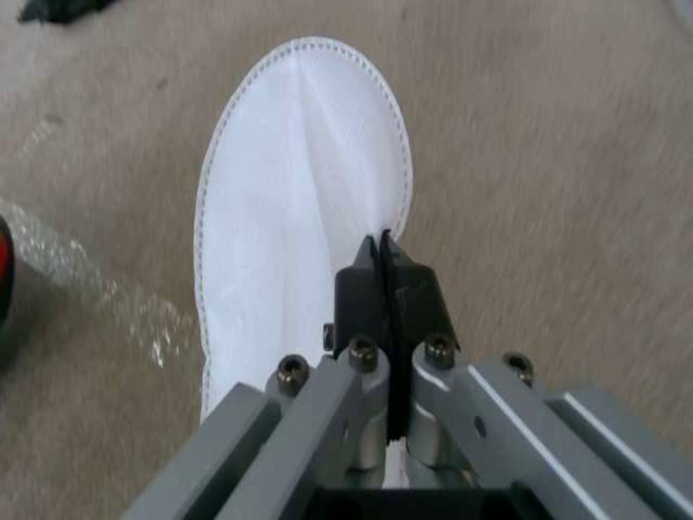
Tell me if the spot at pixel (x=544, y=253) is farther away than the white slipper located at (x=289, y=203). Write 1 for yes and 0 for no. 1
